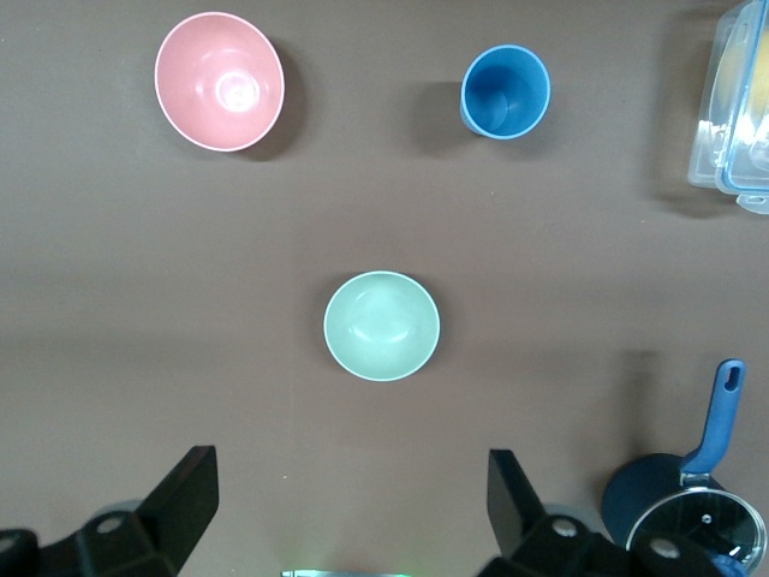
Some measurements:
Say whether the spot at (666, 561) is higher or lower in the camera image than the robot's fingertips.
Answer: lower
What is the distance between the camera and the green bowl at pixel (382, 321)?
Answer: 58.9 cm
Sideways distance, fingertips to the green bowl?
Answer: right 0.9 cm
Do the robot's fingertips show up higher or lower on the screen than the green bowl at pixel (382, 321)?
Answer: lower
